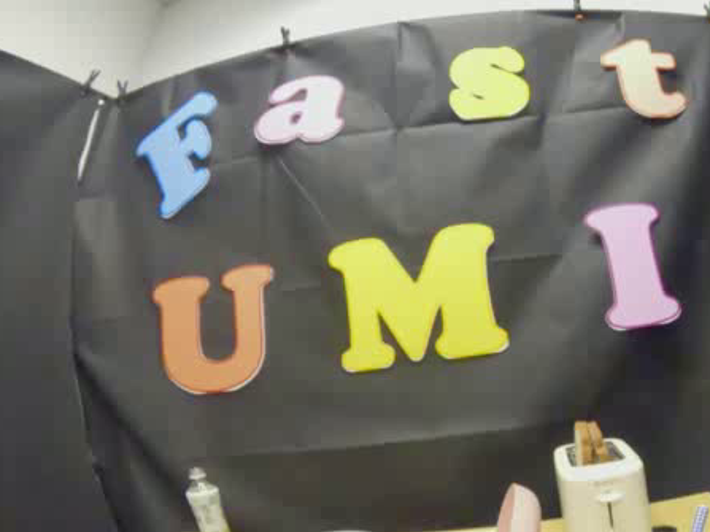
Looking through the camera, point (553, 245) is about 1040 mm away.
The image puts point (618, 197) at a depth of 1031 mm.
Between point (553, 245) and point (288, 202), the distance is 612 mm.
Point (605, 113) sits 1096 mm from the camera.
The depth at point (397, 62) is 1253 mm.
The distance from the camera to point (640, 70) is 1106 mm.
Point (288, 202) sits 1189 mm from the camera.
